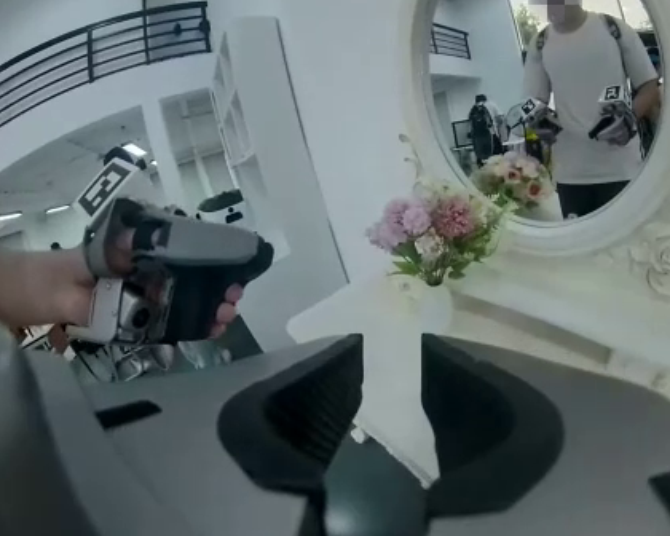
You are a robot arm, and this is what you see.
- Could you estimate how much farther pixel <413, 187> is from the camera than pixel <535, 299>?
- Pixel <413, 187> is 24.4 cm farther back.
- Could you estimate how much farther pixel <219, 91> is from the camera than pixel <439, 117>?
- Pixel <219, 91> is 86.3 cm farther back.
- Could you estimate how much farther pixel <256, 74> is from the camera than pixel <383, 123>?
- Pixel <256, 74> is 30.2 cm farther back.
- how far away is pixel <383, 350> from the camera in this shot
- 50.9 cm or so.
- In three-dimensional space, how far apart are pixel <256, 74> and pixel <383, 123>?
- Straight line: 74.6 cm.
